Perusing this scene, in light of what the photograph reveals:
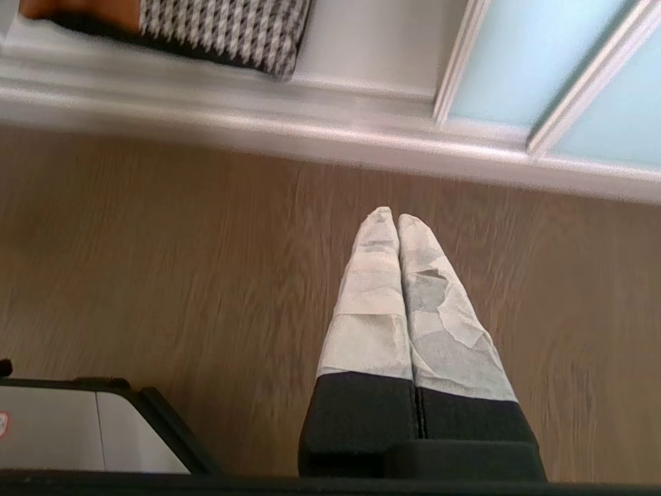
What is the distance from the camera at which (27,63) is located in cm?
74.9

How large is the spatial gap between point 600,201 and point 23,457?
2.805 feet

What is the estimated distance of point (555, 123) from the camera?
0.593m

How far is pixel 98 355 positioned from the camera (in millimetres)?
690

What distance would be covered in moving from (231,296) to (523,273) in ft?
1.540

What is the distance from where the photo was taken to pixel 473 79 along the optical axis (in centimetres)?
58.3

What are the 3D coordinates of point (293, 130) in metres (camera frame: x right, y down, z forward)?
(-0.057, -0.186, 0.711)

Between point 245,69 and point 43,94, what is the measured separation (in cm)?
34.4

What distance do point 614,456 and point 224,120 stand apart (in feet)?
2.565

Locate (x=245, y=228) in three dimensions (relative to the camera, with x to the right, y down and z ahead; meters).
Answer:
(-0.137, -0.032, 0.736)

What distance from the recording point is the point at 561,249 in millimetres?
718

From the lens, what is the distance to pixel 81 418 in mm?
434

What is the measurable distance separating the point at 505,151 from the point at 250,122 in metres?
0.406

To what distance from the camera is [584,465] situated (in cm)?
62.6

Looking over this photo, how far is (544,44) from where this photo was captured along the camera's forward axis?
19.93 inches

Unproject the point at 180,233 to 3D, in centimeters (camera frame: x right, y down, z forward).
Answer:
(-24.1, -2.3, 73.7)

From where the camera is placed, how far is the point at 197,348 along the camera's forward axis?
2.254ft

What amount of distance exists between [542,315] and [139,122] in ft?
2.377
